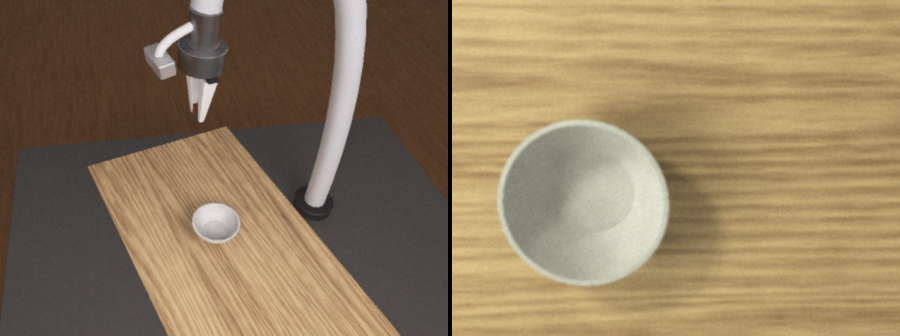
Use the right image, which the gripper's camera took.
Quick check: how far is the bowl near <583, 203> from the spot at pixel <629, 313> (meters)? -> 0.081 m
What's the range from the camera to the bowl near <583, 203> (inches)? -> 15.2 in
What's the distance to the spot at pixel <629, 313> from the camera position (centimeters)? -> 40.3 cm
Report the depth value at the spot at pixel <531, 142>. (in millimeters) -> 352 mm
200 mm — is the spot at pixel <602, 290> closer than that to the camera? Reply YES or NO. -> NO
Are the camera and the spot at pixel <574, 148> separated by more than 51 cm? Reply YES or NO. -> NO
